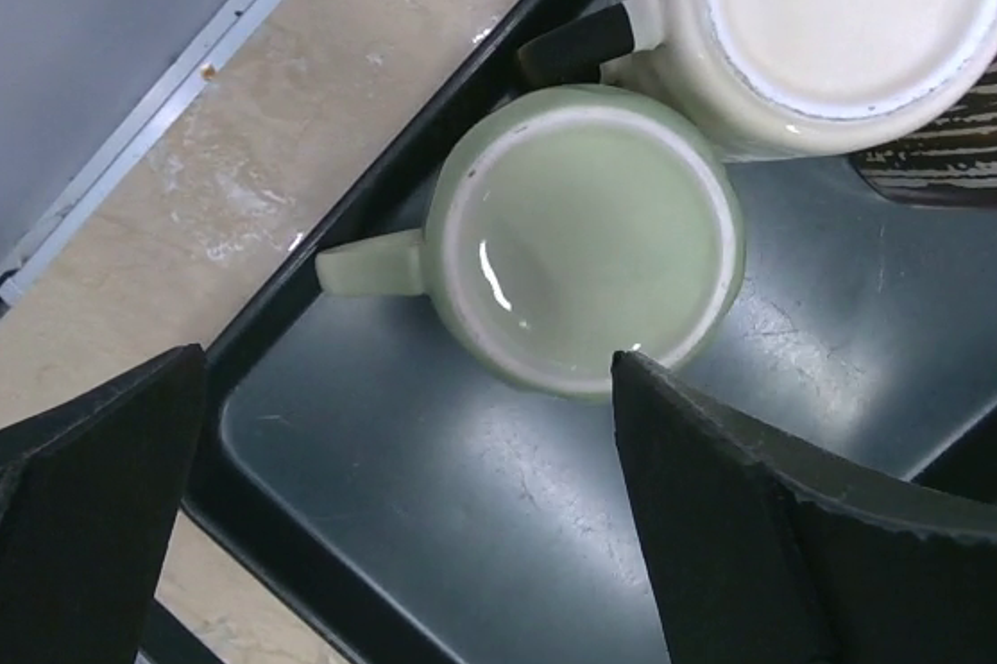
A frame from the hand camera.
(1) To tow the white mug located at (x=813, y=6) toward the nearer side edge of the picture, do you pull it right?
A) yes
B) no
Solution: A
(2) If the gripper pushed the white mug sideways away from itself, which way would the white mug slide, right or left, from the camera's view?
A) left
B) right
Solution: B
